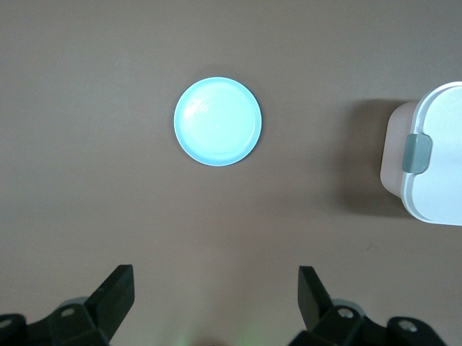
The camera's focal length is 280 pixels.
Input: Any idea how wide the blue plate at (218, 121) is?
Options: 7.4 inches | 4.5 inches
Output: 7.4 inches
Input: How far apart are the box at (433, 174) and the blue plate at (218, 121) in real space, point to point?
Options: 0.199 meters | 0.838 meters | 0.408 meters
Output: 0.408 meters
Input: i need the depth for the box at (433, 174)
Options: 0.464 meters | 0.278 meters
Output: 0.464 meters
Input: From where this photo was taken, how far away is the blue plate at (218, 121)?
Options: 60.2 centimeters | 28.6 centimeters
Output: 60.2 centimeters
